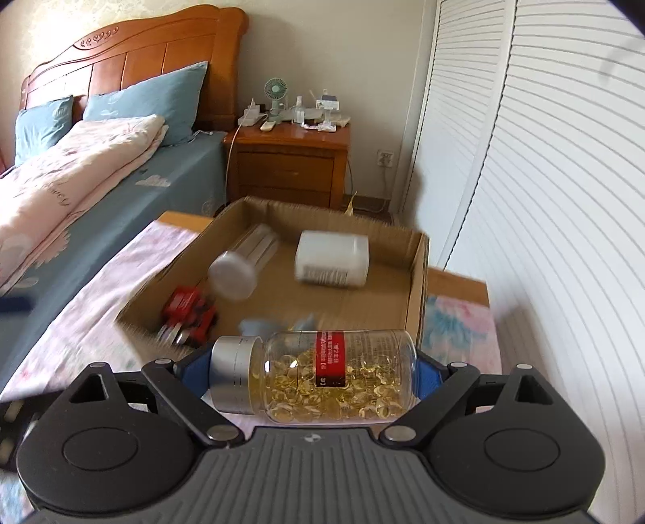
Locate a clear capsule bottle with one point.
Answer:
(322, 377)

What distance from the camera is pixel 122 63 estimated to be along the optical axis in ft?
3.220

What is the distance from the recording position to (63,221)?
1.959ft

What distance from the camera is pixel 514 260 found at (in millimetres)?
444

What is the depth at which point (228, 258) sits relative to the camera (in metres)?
0.299

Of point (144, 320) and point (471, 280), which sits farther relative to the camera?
point (471, 280)

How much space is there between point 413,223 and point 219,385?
129.2 cm

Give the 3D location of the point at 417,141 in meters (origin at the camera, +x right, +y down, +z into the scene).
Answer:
(0.489, -0.627, 1.233)

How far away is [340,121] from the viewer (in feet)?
3.813

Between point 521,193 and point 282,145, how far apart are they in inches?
32.87

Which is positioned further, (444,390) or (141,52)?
(141,52)

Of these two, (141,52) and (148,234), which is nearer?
(148,234)

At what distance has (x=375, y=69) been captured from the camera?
110.4cm

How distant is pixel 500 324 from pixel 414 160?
105.1cm

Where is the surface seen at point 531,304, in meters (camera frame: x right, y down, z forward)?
(0.347, 0.043, 0.382)

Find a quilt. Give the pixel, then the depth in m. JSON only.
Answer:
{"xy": [72, 168], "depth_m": 0.631}

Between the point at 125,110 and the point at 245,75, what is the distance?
56.6 cm

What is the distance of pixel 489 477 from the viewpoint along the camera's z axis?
1.51 inches

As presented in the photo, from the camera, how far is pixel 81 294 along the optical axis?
33.9 centimetres
